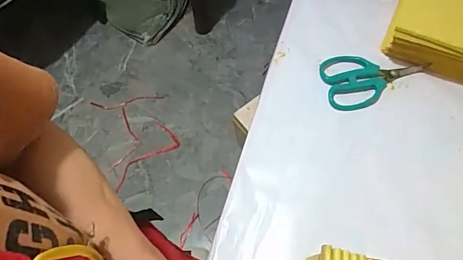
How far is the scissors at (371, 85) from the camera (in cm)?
53.7
